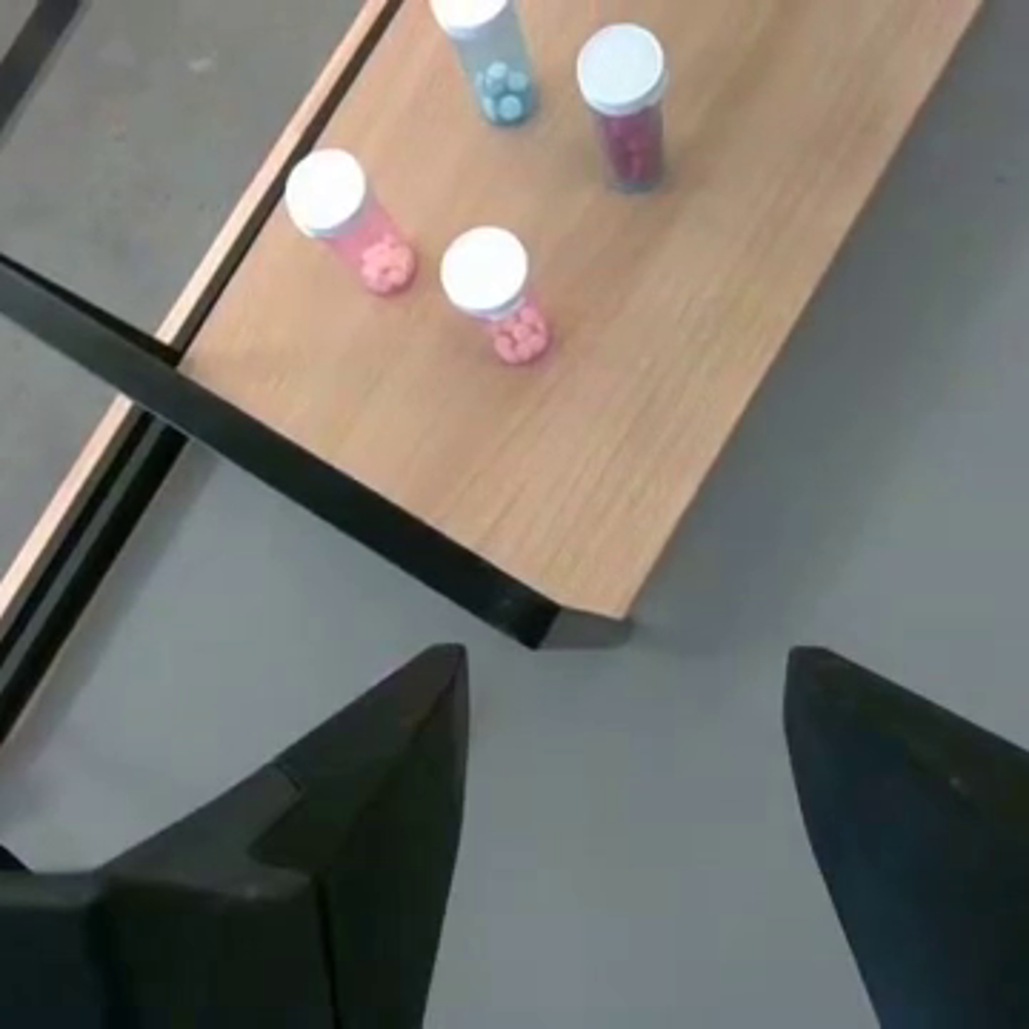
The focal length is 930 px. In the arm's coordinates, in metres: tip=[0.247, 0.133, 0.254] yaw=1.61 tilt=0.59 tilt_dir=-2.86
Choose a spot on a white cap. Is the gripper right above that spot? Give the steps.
White cap: at (624, 75)
Spot straight below the gripper: (680, 720)
Error right in the picture ≈ -0.008 m
Error up in the picture ≈ 0.188 m
Picture right, in the arm's axes = (cos(yaw), sin(yaw)) = (cos(1.61), sin(1.61)) = (-0.039, 0.999)
Picture up, in the arm's axes = (-sin(yaw), cos(yaw)) = (-0.999, -0.039)
Move = error right × picture right + error up × picture up = -0.008 × (-0.039, 0.999) + 0.188 × (-0.999, -0.039) = (-0.188, -0.015) m
New position = tip + move = (0.247, 0.133) + (-0.188, -0.015) = (0.059, 0.118) m
Length of the move = √((-0.188)² + (-0.015)²) = 0.189 m
Lined up (within 0.02 m)? 0.189 ≥ 0.02, so no
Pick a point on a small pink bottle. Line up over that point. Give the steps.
Small pink bottle: at (330, 204)
Spot straight below the gripper: (680, 720)
Error right in the picture ≈ -0.100 m
Error up in the picture ≈ 0.156 m
Picture right, in the arm's axes = (cos(yaw), sin(yaw)) = (cos(1.61), sin(1.61)) = (-0.039, 0.999)
Picture up, in the arm's axes = (-sin(yaw), cos(yaw)) = (-0.999, -0.039)
Move = error right × picture right + error up × picture up = -0.100 × (-0.039, 0.999) + 0.156 × (-0.999, -0.039) = (-0.152, -0.106) m
New position = tip + move = (0.247, 0.133) + (-0.152, -0.106) = (0.095, 0.027) m
Length of the move = √((-0.152)² + (-0.106)²) = 0.185 m
Lined up before moving (within 0.02 m)? 0.185 ≥ 0.02, so no
